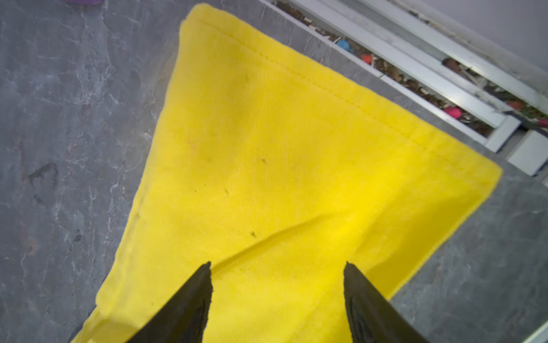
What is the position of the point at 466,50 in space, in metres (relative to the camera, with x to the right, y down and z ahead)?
(0.127, -0.072, 0.126)

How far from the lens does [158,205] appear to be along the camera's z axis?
16.9cm

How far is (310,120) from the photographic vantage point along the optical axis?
14.3 cm

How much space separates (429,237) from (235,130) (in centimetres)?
16.0

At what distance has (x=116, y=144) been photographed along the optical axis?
17.6cm

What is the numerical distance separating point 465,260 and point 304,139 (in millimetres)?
142

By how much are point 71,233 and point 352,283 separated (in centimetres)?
27.1

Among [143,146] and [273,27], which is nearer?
[273,27]

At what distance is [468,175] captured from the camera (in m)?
0.13

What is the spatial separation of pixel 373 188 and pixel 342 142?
0.04 metres

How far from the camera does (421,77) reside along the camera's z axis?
0.431 feet

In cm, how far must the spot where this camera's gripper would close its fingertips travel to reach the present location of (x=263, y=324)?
10.3

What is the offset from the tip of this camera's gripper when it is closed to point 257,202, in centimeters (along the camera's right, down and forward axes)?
(-1.3, -2.5, 5.9)

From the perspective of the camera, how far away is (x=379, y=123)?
0.14 meters

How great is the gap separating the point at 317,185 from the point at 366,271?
0.07 metres

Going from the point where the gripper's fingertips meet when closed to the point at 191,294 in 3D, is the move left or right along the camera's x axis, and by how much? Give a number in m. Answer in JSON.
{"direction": "left", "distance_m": 0.032}

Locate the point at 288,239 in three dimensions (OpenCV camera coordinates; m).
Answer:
(0.012, 0.053, 0.154)

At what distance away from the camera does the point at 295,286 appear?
0.16 meters

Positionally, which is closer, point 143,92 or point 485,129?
point 485,129

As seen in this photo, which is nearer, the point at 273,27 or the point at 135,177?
the point at 273,27

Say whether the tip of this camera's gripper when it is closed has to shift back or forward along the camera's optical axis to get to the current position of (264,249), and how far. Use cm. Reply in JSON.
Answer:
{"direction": "forward", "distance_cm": 6.3}

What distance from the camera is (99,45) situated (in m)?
0.17

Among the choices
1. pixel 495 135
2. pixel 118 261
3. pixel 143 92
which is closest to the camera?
pixel 495 135

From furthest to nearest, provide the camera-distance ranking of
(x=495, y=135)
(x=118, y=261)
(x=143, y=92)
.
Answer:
(x=118, y=261) → (x=143, y=92) → (x=495, y=135)

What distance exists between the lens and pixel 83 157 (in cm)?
18.4

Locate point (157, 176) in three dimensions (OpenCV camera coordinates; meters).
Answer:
(-0.101, 0.006, 0.167)

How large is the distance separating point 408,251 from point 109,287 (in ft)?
0.91
